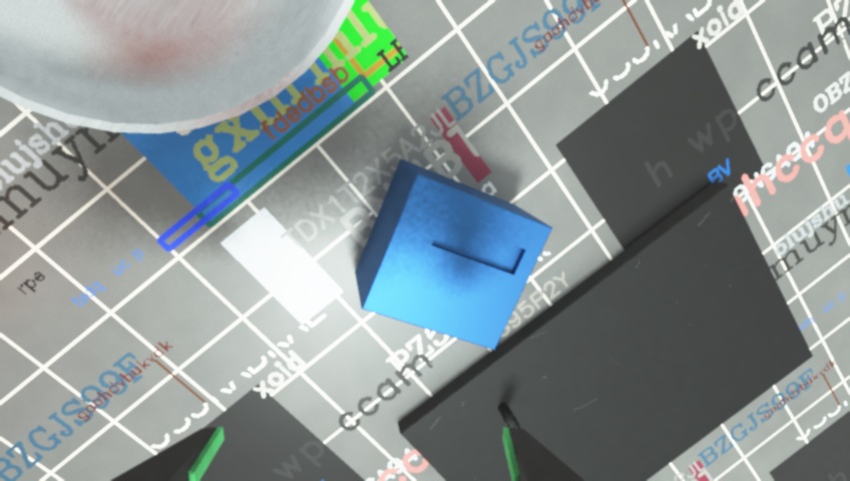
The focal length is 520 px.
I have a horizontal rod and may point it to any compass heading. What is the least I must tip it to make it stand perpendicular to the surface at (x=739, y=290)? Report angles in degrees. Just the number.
90
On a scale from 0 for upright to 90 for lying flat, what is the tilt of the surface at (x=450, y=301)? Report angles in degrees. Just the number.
90
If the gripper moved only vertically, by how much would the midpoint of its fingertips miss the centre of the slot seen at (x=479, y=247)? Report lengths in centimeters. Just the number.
6
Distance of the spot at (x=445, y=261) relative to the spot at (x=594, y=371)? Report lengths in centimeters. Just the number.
13
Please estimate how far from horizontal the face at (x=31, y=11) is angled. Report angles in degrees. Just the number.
36
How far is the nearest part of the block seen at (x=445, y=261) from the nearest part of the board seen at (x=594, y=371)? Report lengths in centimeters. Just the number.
3
